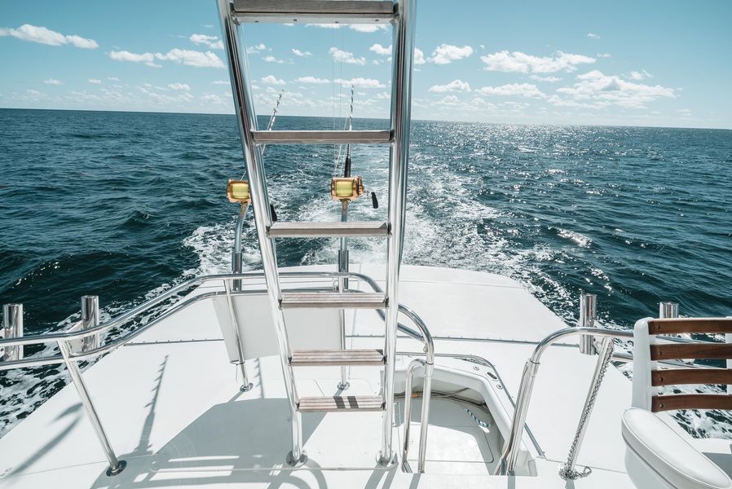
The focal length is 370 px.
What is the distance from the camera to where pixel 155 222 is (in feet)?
40.0

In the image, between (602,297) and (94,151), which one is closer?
(602,297)

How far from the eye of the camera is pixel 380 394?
8.48 ft

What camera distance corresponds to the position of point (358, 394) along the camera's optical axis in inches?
104

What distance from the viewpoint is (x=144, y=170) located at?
20781 mm

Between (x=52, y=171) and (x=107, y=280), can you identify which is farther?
(x=52, y=171)

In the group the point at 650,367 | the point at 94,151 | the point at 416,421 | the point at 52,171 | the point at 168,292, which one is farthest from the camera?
the point at 94,151

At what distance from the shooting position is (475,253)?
984 centimetres

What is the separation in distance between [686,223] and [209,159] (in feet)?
84.1

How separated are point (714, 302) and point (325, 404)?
10803 mm

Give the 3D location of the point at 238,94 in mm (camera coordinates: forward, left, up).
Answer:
(1084, 370, 433)

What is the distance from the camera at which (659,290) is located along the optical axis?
29.2 ft

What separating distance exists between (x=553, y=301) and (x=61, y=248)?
40.7 feet

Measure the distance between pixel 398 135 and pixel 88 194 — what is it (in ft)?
61.8

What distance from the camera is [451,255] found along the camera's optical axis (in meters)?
9.49

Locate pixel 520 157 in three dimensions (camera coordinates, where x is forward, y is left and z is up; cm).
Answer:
(3512, -1450, 815)

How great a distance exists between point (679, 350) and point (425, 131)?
81.8 meters

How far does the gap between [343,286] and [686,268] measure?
468 inches

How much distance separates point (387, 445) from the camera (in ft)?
6.17

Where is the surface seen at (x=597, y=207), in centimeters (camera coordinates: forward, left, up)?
(1633, -1012, 162)

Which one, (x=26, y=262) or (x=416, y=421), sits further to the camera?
(x=26, y=262)

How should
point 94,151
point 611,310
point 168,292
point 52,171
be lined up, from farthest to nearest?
point 94,151, point 52,171, point 611,310, point 168,292

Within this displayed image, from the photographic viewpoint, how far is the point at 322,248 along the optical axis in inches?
378
